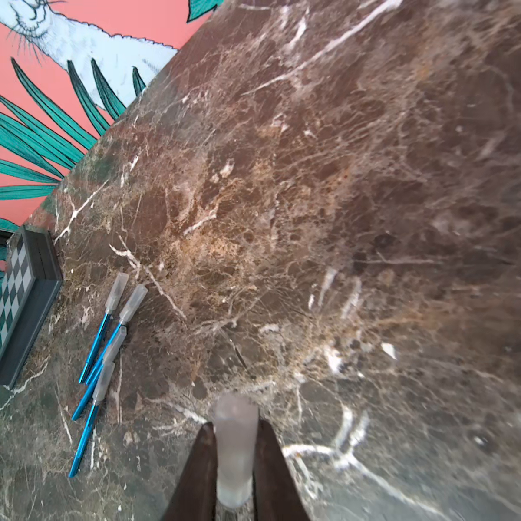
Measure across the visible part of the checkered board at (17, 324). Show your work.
Real span: about 26.2 cm
Edge pixels: (1, 385), (43, 229)
Span in pixels = sqrt((43 - 1)^2 + (385 - 229)^2) = 162 px
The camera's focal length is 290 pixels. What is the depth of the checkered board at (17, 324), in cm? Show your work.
Depth = focal length * real span / span in pixels = 290 * 26.2 / 162 = 46.9 cm
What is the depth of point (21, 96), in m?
0.396
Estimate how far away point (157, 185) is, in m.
0.317
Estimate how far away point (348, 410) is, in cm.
16.4
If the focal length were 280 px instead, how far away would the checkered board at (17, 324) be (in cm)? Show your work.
Depth = focal length * real span / span in pixels = 280 * 26.2 / 162 = 45.3 cm
